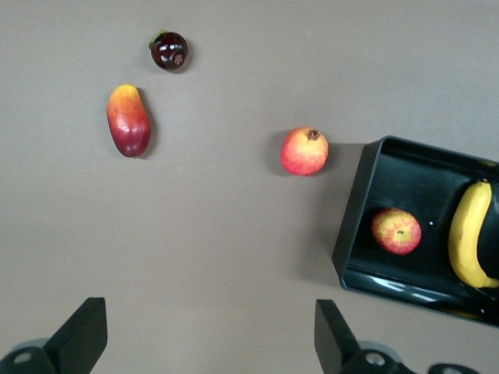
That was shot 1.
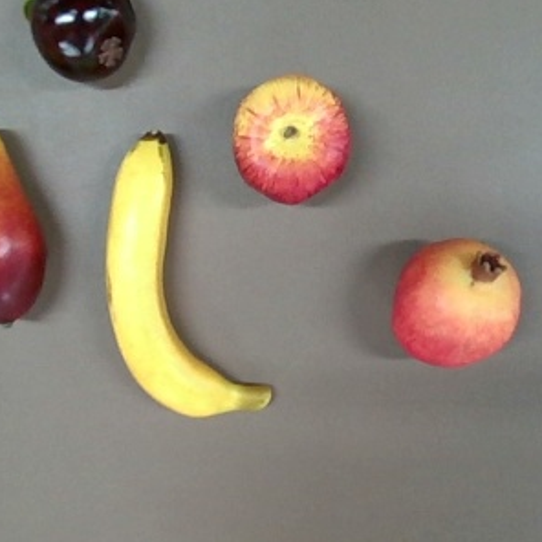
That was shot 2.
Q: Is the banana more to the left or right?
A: left
